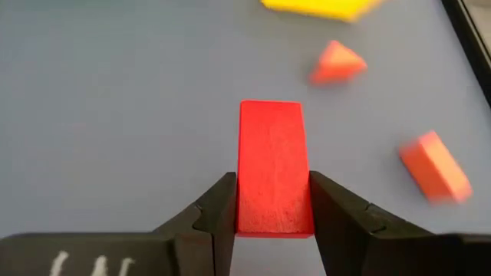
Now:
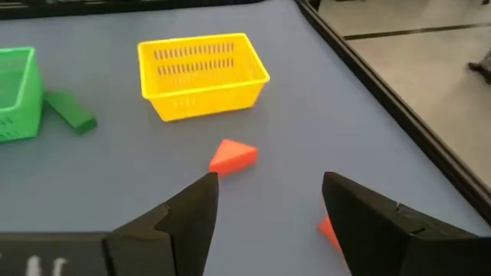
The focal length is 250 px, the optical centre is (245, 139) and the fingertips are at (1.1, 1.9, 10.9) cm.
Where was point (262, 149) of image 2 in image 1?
[369, 65]
